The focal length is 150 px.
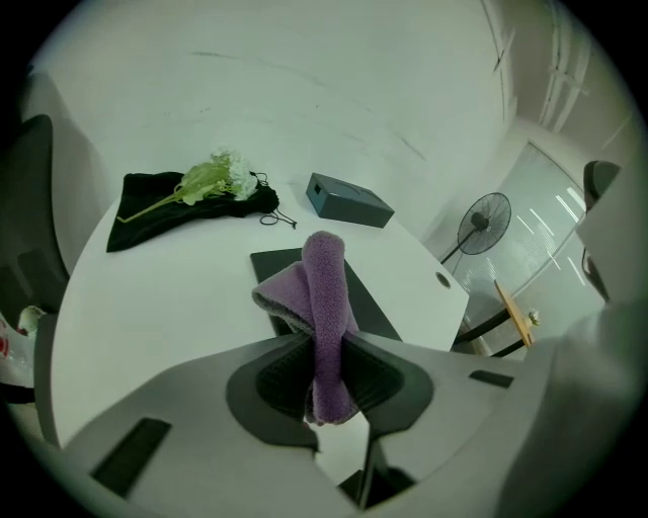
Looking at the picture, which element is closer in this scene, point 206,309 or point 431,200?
point 206,309

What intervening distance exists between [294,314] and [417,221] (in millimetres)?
1455

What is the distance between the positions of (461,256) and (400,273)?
2.12 metres

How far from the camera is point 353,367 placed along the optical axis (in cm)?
8.5

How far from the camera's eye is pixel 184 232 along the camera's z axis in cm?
19.6

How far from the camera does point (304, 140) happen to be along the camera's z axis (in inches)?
14.80

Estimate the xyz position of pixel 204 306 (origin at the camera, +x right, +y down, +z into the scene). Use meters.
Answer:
(-0.135, 0.053, 0.144)

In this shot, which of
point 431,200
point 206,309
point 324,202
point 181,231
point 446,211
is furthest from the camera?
point 446,211

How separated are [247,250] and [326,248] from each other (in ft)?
0.53

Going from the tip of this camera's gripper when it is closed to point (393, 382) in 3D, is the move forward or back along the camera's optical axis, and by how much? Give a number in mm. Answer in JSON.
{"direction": "back", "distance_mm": 56}

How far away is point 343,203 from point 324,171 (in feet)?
0.69

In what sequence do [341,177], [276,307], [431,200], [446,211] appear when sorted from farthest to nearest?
[446,211]
[431,200]
[341,177]
[276,307]

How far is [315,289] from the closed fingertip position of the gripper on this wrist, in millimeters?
34

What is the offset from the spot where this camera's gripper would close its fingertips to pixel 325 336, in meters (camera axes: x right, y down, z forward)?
(-0.006, 0.002, -0.008)

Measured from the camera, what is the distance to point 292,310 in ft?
0.36

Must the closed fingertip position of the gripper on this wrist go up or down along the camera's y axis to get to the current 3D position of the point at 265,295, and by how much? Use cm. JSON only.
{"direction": "up", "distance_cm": 2.4}

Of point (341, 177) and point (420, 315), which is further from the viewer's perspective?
point (341, 177)

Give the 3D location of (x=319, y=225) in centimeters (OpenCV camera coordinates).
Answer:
(-0.9, -7.9, 35.2)

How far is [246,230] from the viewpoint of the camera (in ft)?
0.83

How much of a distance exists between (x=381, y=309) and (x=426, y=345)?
119 millimetres

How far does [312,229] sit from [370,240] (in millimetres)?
161

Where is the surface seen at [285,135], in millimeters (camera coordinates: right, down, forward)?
(-103, -336, 341)

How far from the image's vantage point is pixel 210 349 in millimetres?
118

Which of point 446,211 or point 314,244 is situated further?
point 446,211

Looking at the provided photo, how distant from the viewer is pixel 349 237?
36.3cm

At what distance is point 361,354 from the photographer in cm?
7.8

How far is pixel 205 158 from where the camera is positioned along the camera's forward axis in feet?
0.93
